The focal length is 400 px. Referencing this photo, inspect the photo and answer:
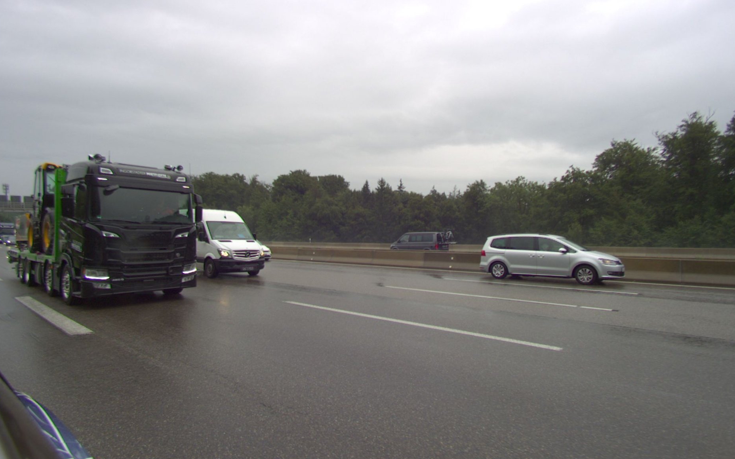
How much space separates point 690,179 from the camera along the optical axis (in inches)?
2407

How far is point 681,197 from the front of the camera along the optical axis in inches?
2340

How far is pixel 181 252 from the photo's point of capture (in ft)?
31.6

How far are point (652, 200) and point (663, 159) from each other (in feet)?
22.2

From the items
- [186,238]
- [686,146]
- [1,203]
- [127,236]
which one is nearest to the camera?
[127,236]

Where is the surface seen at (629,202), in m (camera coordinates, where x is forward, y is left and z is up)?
(62.48, -41.39, 4.09)

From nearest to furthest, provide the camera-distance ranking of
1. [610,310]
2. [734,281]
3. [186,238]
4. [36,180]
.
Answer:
[610,310]
[186,238]
[36,180]
[734,281]

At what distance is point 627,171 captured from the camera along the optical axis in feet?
230

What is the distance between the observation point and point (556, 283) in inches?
531

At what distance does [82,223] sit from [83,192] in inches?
25.0

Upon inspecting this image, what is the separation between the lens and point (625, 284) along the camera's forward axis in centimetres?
1456

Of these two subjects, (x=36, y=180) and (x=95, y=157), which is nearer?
(x=95, y=157)

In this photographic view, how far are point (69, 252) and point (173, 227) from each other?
2.12 meters

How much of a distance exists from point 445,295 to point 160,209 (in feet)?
25.4

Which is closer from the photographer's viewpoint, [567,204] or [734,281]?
[734,281]

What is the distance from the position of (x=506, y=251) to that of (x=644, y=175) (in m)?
66.2

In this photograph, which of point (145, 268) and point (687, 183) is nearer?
point (145, 268)

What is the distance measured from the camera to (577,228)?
63.3m

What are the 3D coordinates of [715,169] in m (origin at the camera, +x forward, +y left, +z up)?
(60.10, -52.78, 8.81)

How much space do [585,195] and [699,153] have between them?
16.9 metres

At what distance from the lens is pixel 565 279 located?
13265mm

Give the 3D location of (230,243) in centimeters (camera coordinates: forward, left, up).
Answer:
(1479, 513, -53)

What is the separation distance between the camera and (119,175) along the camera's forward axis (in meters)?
8.80
